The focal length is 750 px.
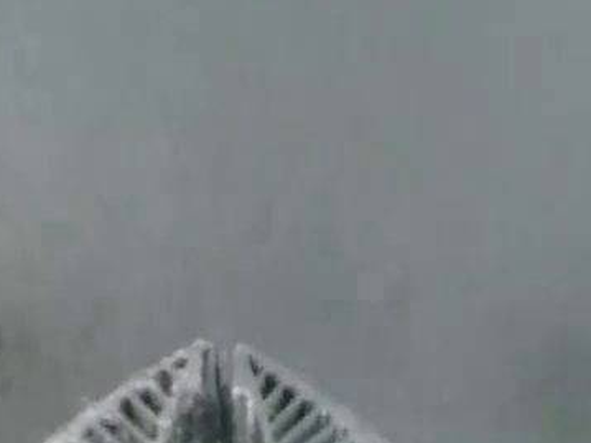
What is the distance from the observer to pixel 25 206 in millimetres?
322

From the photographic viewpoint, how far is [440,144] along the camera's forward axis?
34.2cm

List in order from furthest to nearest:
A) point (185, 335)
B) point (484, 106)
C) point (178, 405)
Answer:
point (484, 106) > point (185, 335) > point (178, 405)

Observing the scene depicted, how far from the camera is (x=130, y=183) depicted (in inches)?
12.92

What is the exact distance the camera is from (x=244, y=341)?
303mm

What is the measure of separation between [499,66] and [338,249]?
0.120m

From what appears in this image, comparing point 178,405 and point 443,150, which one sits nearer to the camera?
point 178,405

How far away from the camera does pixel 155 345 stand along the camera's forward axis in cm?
30.1

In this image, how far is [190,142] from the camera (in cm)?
33.7

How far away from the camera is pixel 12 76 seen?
34.6 cm

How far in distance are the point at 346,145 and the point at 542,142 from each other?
0.289ft

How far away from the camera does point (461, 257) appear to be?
32.1 cm

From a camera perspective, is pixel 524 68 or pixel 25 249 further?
pixel 524 68

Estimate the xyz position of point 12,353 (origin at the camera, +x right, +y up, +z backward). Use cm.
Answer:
(-11.5, -5.3, -29.8)

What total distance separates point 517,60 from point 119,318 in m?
0.218

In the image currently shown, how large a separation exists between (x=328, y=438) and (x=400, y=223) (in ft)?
0.751

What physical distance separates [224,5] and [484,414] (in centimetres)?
22.2

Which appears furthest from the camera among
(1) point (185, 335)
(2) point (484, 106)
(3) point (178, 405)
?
(2) point (484, 106)

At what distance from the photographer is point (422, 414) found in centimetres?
29.6

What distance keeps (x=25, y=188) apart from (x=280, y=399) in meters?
0.246

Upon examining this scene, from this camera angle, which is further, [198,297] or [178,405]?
[198,297]

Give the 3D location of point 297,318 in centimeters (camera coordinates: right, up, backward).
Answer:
(0.1, -4.0, -30.8)

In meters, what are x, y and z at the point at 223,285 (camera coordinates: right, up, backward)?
(-0.030, -0.027, -0.312)
